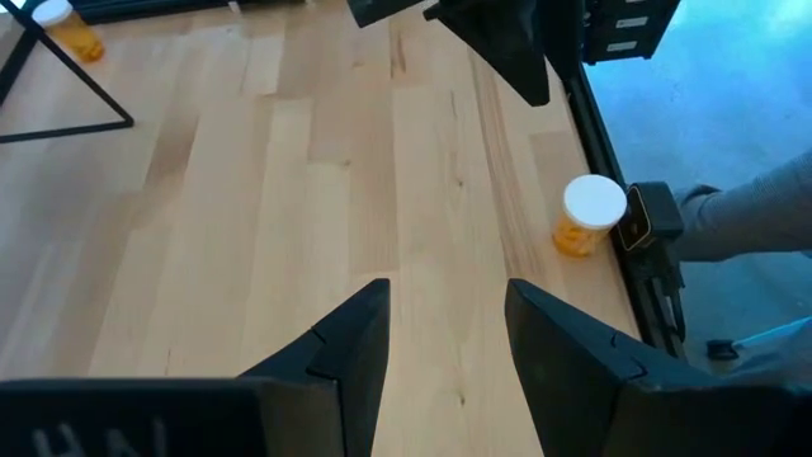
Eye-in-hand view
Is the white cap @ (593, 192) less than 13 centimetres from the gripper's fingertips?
No

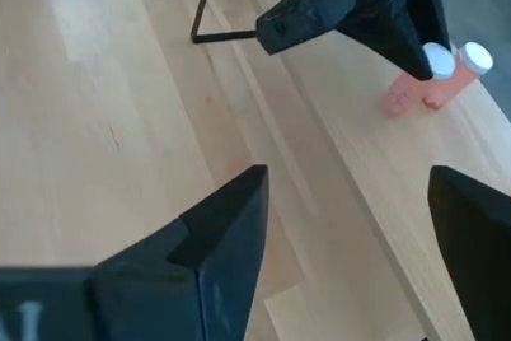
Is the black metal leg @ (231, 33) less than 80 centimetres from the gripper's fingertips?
Yes

